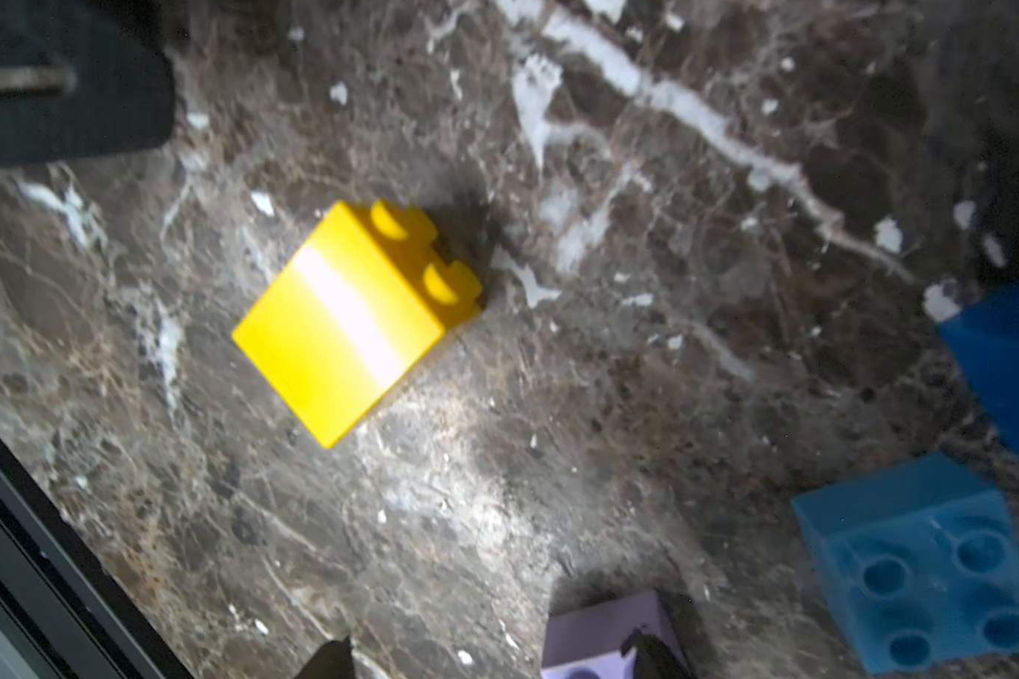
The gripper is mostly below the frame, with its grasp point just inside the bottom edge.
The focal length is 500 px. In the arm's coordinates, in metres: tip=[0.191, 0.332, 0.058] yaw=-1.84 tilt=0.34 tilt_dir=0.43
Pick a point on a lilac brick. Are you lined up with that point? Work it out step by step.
Lilac brick: at (586, 674)
Going straight down, the gripper lands at: (523, 539)
Error right in the picture ≈ 0.018 m
Error up in the picture ≈ -0.022 m
Picture right, in the arm's axes = (cos(yaw), sin(yaw)) = (cos(-1.84), sin(-1.84)) = (-0.266, -0.964)
Picture up, in the arm's axes = (-sin(yaw), cos(yaw)) = (0.964, -0.266)
Move = error right · picture right + error up · picture up = 0.018 · (-0.266, -0.964) + (-0.022) · (0.964, -0.266) = (-0.026, -0.011) m
Goal = tip + move = (0.191, 0.332) + (-0.026, -0.011) = (0.165, 0.321) m
Length of the move = √((-0.026)² + (-0.011)²) = 0.028 m
Lined up (within 0.02 m)? 0.028 ≥ 0.02, so no
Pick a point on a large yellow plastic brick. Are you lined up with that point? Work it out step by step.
Large yellow plastic brick: at (364, 300)
Going straight down, the gripper lands at: (523, 539)
Error right in the picture ≈ -0.029 m
Error up in the picture ≈ 0.063 m
Picture right, in the arm's axes = (cos(yaw), sin(yaw)) = (cos(-1.84), sin(-1.84)) = (-0.266, -0.964)
Picture up, in the arm's axes = (-sin(yaw), cos(yaw)) = (0.964, -0.266)
Move = error right · picture right + error up · picture up = -0.029 · (-0.266, -0.964) + 0.063 · (0.964, -0.266) = (0.068, 0.011) m
Goal = tip + move = (0.191, 0.332) + (0.068, 0.011) = (0.259, 0.343) m
Length of the move = √(0.068² + 0.011²) = 0.069 m
Lined up (within 0.02 m)? 0.069 ≥ 0.02, so no
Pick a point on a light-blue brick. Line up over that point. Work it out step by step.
Light-blue brick: at (917, 556)
Going straight down, the gripper lands at: (523, 539)
Error right in the picture ≈ 0.081 m
Error up in the picture ≈ 0.017 m, after correcting for the viewing angle (in raw pixels, the point is below the landing spot)
Picture right, in the arm's axes = (cos(yaw), sin(yaw)) = (cos(-1.84), sin(-1.84)) = (-0.266, -0.964)
Picture up, in the arm's axes = (-sin(yaw), cos(yaw)) = (0.964, -0.266)
Move = error right · picture right + error up · picture up = 0.081 · (-0.266, -0.964) + 0.017 · (0.964, -0.266) = (-0.005, -0.083) m
Goal = tip + move = (0.191, 0.332) + (-0.005, -0.083) = (0.186, 0.249) m
Length of the move = √((-0.005)² + (-0.083)²) = 0.083 m
Lined up to begin with (within 0.02 m)? 0.083 ≥ 0.02, so no
